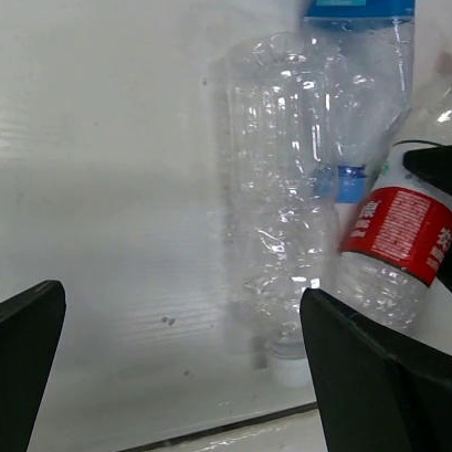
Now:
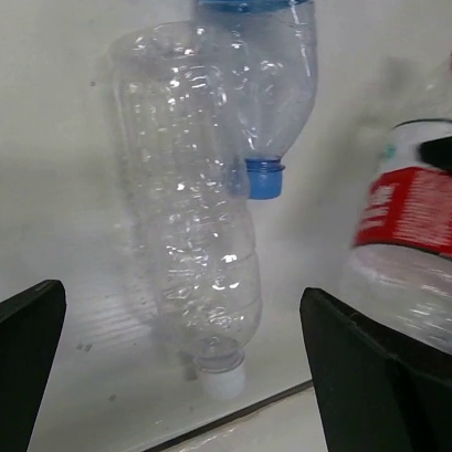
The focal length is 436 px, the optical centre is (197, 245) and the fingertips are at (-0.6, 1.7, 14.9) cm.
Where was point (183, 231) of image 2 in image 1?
[270, 224]
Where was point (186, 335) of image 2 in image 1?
[260, 322]
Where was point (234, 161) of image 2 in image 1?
[329, 160]
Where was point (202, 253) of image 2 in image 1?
[285, 246]
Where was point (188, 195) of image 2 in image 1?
[277, 191]
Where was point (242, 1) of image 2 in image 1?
[347, 19]
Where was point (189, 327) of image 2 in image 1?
[264, 315]
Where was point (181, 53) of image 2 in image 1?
[294, 59]
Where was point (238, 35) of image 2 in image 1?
[338, 50]
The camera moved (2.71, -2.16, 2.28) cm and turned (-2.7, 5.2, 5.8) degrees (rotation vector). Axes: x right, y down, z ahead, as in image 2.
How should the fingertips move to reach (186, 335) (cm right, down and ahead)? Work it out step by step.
Match in image 1: (260, 322)
Lens distortion: small
Corrected for the turn = (260, 322) rotated by (2.7, -5.2, -5.8) degrees = (226, 296)
Shift in x = 226 − 186 = 40 px
Pixels from centre = 226 − 197 = 29 px
Depth = (focal length × move right − pixels from centre × move ahead) / shift = (436 × 2.71 − 29 × 2.28) / 40 = (1181.56 − 66.12) / 40 = 1115.44 / 40 = 27.9 cm
Right of the camera = (x − centre x) × depth / focal length = (186 − 197) × 27.9 / 436 = -0.7 cm
Down from the camera = (y − centre y) × depth / focal length = (335 − 245) × 27.9 / 436 = 5.8 cm
From the fingertips = (right, down, depth) − fingertips = (-0.7, 5.8, 27.9) − (-0.6, 1.7, 14.9) = (-0.1, 4.1, 13.0) cm
Between the fingers? no
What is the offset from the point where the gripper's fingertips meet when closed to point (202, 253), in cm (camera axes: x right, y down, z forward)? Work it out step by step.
Match in image 1: (285, 246)
Lens distortion: small
Corrected for the turn = (285, 246) rotated by (2.7, -5.2, -5.8) degrees = (243, 219)
Shift in x = 243 − 202 = 41 px
Pixels from centre = 243 − 197 = 46 px
Depth = (focal length × move right − pixels from centre × move ahead) / shift = (436 × 2.71 − 46 × 2.28) / 41 = (1181.56 − 104.88) / 41 = 1076.68 / 41 = 26.3 cm
Right of the camera = (x − centre x) × depth / focal length = (202 − 197) × 26.3 / 436 = 0.3 cm
Down from the camera = (y − centre y) × depth / focal length = (253 − 245) × 26.3 / 436 = 0.5 cm
From the fingertips = (right, down, depth) − fingertips = (0.3, 0.5, 26.3) − (-0.6, 1.7, 14.9) = (0.9, -1.2, 11.4) cm
Between the fingers? no
